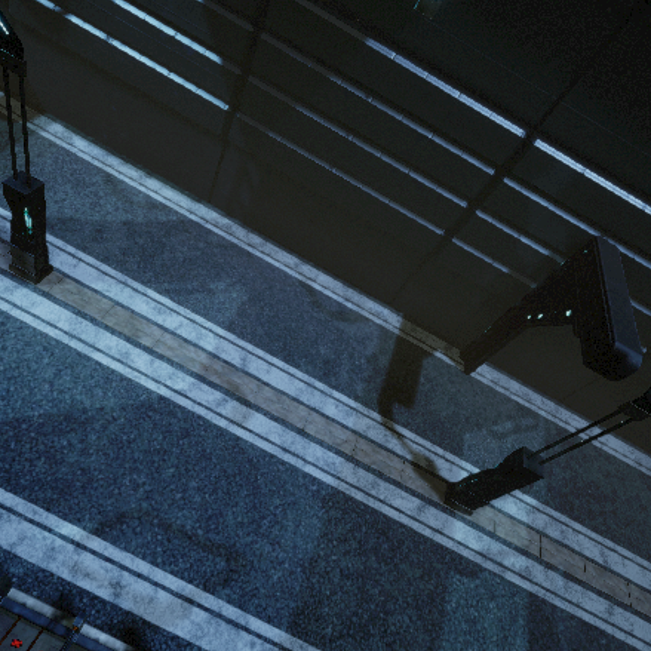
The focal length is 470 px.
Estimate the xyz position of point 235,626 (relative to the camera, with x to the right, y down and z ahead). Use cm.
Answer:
(-153, 501, 792)

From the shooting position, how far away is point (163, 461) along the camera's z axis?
8933 mm

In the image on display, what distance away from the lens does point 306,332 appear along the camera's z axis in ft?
40.1

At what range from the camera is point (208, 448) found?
9.43 meters

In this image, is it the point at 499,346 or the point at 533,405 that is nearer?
the point at 499,346

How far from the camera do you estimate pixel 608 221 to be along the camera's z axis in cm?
1042

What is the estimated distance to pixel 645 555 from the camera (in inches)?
497

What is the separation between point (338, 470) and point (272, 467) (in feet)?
4.99

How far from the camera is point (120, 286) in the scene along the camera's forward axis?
10725mm

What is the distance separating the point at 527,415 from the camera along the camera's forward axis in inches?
544

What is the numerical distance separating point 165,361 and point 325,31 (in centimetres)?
753

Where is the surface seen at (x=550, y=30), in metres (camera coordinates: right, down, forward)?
(4.01, -5.28, 8.60)

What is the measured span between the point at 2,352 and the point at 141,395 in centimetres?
270

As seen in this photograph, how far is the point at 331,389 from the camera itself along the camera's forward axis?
1153cm

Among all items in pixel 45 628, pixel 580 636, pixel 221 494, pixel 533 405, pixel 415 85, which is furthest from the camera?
pixel 533 405

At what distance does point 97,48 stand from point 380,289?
30.8 feet

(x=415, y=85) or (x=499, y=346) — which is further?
(x=499, y=346)

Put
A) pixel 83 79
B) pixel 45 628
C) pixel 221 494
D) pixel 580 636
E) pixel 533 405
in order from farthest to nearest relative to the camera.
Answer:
pixel 533 405, pixel 83 79, pixel 580 636, pixel 221 494, pixel 45 628

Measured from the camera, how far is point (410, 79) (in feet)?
31.4

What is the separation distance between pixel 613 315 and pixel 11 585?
35.3 feet

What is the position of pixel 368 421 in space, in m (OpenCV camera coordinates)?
(1.00, 2.30, 11.43)

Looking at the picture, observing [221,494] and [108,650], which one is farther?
[221,494]

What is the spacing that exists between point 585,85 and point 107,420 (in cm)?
1100
